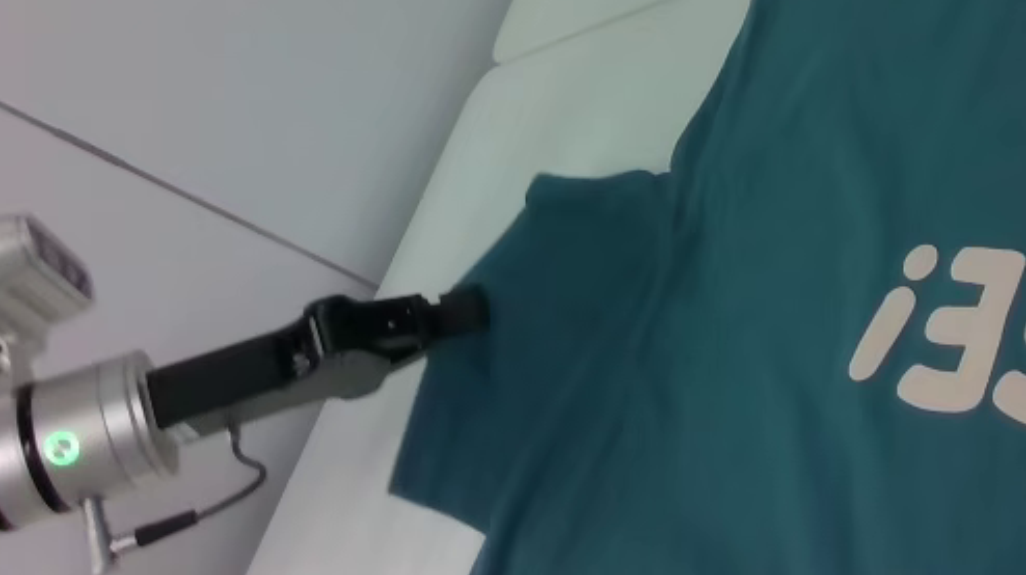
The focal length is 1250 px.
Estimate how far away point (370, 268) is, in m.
0.900
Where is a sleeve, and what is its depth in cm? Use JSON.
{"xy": [578, 252], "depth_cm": 62.7}
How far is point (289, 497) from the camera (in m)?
0.816
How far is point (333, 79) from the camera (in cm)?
88.1
